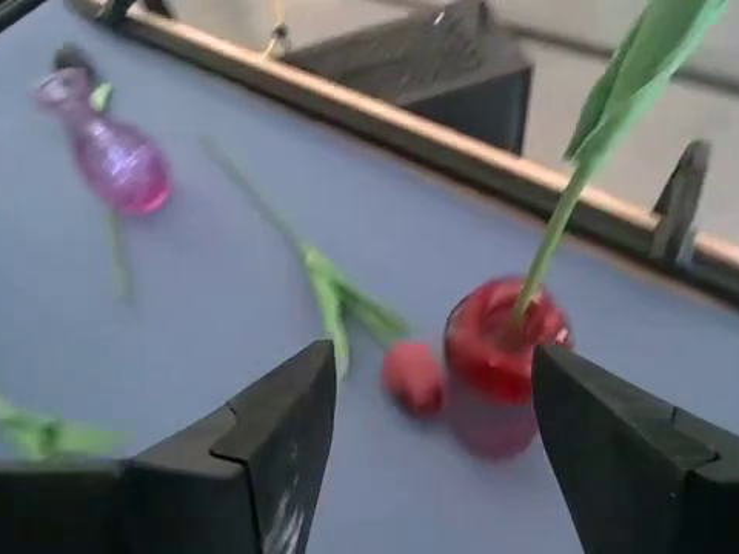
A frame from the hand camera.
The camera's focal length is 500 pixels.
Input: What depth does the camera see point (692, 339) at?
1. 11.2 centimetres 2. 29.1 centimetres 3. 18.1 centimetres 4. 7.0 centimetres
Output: 2. 29.1 centimetres
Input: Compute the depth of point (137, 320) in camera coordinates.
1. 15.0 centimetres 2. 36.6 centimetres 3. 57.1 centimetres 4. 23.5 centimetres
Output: 2. 36.6 centimetres
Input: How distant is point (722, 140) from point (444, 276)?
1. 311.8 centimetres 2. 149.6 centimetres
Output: 2. 149.6 centimetres
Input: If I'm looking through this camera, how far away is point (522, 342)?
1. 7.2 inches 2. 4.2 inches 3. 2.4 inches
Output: 1. 7.2 inches
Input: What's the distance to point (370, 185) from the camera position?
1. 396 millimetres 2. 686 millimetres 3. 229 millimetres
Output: 1. 396 millimetres
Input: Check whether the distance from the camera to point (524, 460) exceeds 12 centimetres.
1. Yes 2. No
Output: 1. Yes
